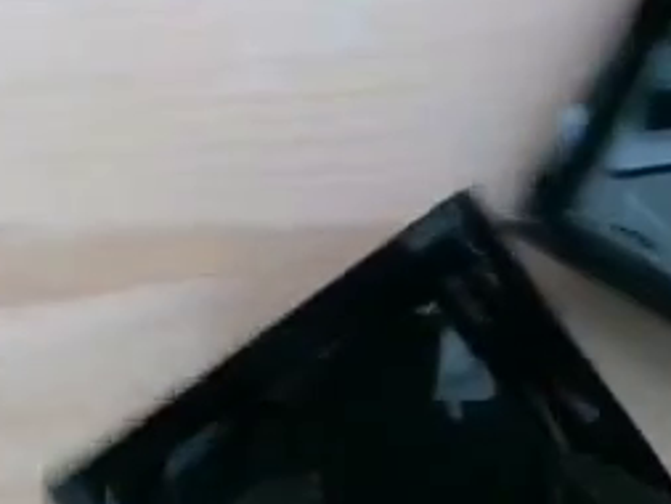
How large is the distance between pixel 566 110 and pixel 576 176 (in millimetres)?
11

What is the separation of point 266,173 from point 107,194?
0.074 feet

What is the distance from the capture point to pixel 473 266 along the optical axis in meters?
0.111

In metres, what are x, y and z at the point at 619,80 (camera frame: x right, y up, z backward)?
(0.038, 0.023, -0.117)

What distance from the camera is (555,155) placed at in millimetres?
116

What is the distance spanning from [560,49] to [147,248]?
0.064 metres

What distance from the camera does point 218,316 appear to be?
120 millimetres

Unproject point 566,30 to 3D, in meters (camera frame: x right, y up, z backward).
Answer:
(0.032, 0.031, -0.123)

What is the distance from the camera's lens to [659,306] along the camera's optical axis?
0.373 feet

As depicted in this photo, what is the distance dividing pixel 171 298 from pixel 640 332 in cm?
6.6

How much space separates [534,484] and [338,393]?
2.8 cm

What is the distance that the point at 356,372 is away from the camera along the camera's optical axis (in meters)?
0.110

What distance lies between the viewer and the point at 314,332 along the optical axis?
111 mm

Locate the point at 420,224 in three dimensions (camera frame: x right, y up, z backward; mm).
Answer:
(11, 3, -112)

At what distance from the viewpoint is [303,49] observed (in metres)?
0.123

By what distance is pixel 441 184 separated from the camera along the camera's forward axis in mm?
121

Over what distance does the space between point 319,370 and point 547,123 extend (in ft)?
0.155

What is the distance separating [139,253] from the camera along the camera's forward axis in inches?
4.79
